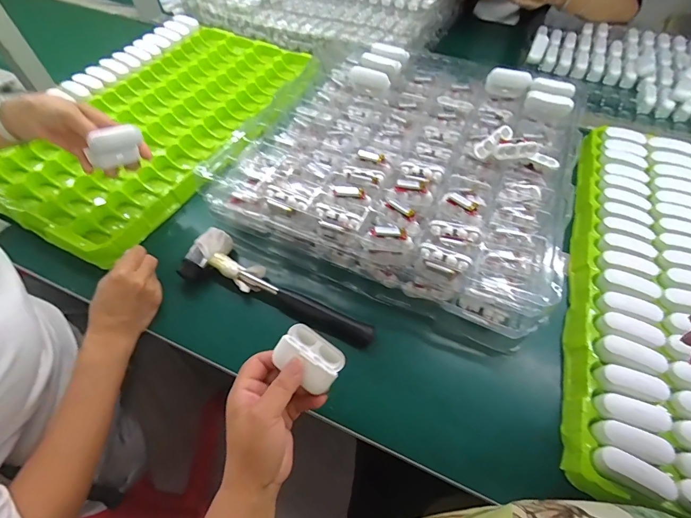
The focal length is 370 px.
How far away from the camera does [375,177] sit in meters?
0.512

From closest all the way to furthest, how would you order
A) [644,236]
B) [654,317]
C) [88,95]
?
[654,317]
[644,236]
[88,95]

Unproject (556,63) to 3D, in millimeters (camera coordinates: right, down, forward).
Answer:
(424, -393, 744)

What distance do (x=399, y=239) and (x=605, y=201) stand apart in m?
0.321

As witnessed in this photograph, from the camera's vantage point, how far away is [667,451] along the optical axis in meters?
0.357

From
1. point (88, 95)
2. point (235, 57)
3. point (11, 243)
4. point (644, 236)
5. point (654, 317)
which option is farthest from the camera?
point (235, 57)

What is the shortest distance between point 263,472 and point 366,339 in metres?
0.189

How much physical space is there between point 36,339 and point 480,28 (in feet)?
3.503

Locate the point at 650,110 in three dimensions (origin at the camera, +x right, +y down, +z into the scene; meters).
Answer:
(0.532, -0.260, 0.647)

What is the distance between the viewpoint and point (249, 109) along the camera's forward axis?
693 mm

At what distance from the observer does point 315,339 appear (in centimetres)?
38.9

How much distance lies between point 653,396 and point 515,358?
133mm

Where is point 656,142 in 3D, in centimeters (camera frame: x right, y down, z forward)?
(49.9, -18.7, 59.4)

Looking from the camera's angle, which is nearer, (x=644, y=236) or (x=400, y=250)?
(x=400, y=250)

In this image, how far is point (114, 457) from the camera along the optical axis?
0.510 m

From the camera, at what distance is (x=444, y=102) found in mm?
628

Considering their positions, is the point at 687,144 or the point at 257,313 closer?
the point at 257,313

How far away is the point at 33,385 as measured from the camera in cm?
40.0

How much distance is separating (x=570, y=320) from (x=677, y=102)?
18.08 inches

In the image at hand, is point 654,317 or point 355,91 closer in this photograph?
point 654,317

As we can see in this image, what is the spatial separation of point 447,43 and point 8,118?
0.896m

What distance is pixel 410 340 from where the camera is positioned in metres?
0.465

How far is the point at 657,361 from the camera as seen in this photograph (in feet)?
1.316
